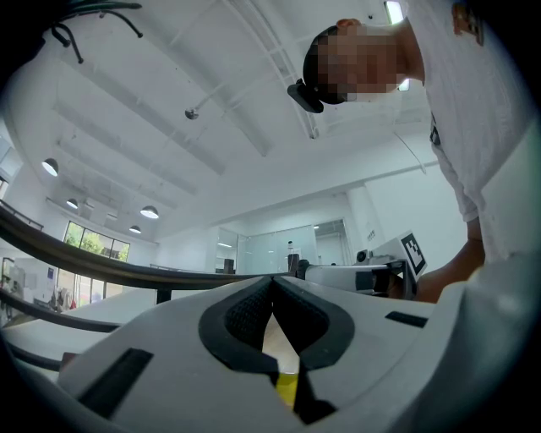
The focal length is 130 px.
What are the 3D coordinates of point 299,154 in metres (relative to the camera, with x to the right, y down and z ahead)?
(0.654, -1.473, 2.824)

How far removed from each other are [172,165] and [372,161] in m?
5.326

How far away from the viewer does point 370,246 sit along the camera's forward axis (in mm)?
2384

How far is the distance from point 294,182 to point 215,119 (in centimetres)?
240.1

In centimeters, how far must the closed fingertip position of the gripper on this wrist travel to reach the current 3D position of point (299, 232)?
460.2

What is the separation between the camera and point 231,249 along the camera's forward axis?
4.938m

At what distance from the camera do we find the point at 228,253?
15.770ft

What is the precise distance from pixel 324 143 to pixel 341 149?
1.462 feet

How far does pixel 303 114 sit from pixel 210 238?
4288 millimetres

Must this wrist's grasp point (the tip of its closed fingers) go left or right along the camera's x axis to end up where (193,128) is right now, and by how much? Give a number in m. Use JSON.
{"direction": "left", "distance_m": 1.983}

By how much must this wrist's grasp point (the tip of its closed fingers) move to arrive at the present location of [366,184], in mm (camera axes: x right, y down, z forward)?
(1682, -619, 1846)

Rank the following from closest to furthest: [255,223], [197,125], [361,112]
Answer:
[361,112] → [197,125] → [255,223]

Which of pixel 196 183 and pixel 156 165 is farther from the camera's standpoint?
pixel 196 183

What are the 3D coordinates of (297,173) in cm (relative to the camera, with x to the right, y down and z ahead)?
(56.2, -92.4, 266.5)

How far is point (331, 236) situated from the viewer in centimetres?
488.5

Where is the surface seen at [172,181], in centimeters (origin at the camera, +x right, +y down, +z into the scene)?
(-351.7, -124.1, 379.4)

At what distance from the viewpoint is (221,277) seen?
724 millimetres

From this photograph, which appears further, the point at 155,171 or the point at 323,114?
the point at 155,171

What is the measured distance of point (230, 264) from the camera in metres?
2.677

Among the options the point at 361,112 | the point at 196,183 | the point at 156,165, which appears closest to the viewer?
the point at 361,112

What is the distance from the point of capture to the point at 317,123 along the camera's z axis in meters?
2.353

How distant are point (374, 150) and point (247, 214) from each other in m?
3.141

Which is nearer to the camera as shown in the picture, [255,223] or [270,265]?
[270,265]

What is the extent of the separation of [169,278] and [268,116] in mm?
3287

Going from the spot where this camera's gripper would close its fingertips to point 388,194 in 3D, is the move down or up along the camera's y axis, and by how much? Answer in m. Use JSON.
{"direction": "up", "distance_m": 0.419}

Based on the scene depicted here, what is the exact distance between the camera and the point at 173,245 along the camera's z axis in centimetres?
478.7

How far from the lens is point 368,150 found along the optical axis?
2043mm
